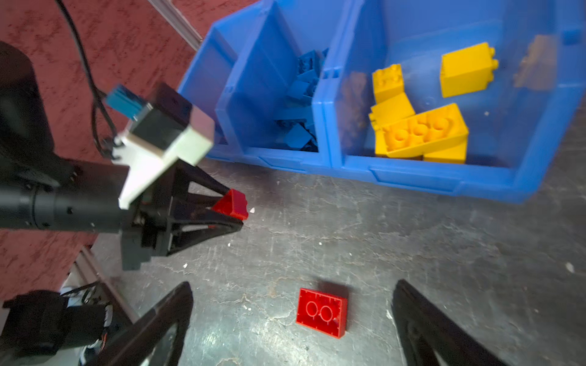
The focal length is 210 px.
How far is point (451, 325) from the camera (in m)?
0.068
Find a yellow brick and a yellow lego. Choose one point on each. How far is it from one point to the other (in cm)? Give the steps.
Yellow brick: pixel (428, 132), depth ≈ 19.0 cm
Yellow lego: pixel (468, 65), depth ≈ 21.2 cm
Gap in the image plane ≈ 9.1 cm
Depth gap = 21.2 − 19.0 = 2.2 cm
Distance = √(gap in the image plane² + depth gap²) = √(9.1² + 2.2²) = 9.4 cm
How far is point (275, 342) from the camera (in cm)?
24.3
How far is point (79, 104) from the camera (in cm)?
55.3
